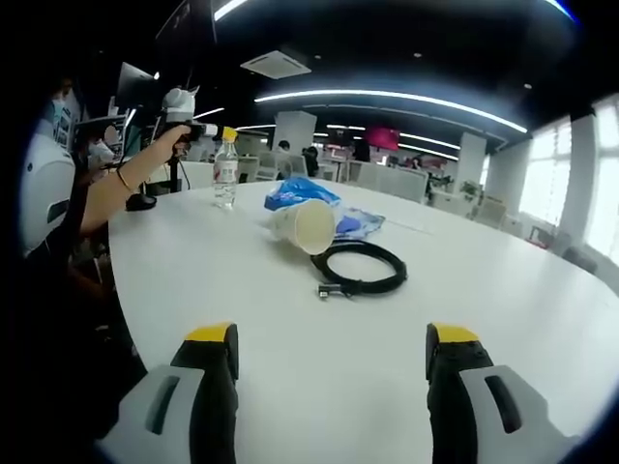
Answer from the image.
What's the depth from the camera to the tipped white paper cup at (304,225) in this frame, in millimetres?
269 millimetres

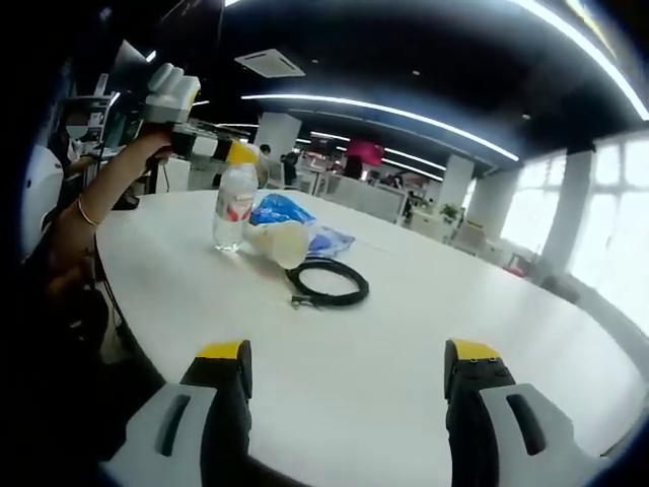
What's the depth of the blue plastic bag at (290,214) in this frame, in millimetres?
431 millimetres

